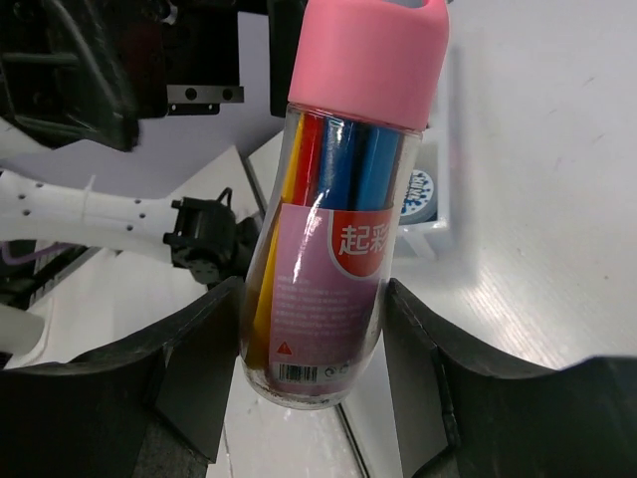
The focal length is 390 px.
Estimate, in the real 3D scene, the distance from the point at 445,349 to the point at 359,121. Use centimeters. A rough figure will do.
6 centimeters
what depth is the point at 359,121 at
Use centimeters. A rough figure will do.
10 centimeters
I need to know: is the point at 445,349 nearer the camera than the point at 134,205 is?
Yep
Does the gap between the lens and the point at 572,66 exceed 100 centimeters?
Nope
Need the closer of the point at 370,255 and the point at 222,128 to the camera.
The point at 370,255
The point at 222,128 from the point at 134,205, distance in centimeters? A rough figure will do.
32 centimeters
